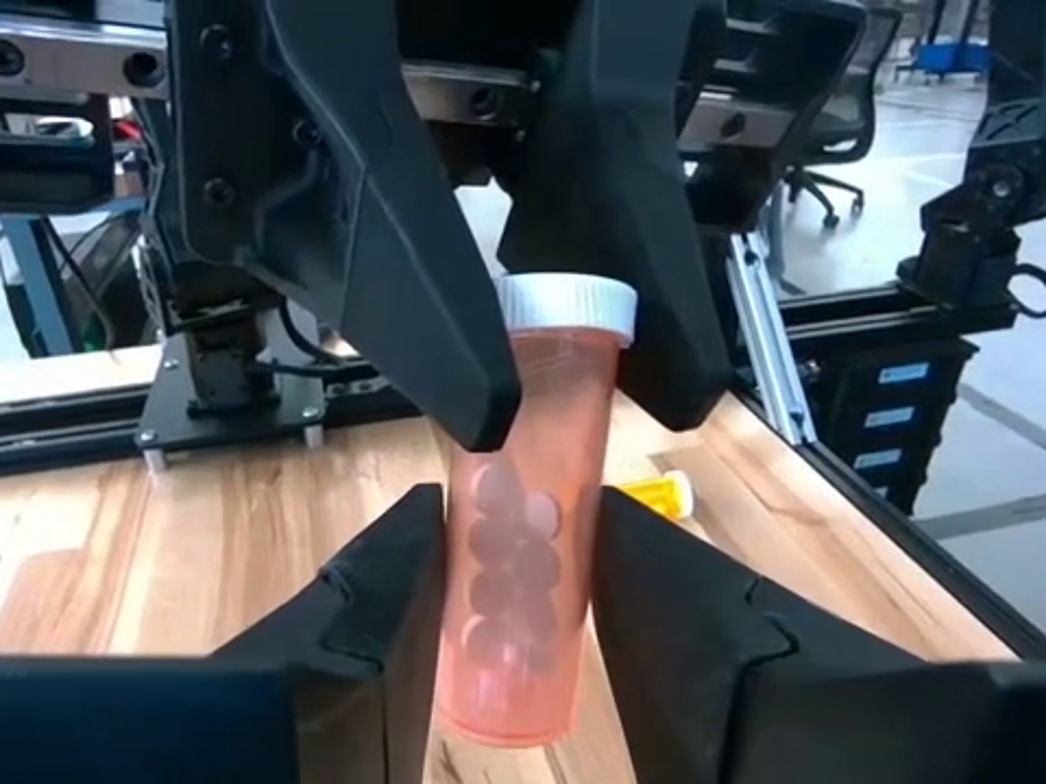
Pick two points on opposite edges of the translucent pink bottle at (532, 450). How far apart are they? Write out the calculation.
Real size ≈ 6.5 cm
Edge pixels: (490, 743), (558, 275)
Size in the image = √((558 - 490)² + (743 - 275)²) = 473 px
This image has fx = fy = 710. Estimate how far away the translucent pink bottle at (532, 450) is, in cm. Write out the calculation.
Depth = focal length × real size / size in the image = 710 × 6.5 / 473 = 9.8 cm
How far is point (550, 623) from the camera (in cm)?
9.7
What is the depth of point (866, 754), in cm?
4.5
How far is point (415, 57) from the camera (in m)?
0.128
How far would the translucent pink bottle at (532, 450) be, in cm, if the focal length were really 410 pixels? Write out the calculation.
Depth = focal length × real size / size in the image = 410 × 6.5 / 473 = 5.6 cm
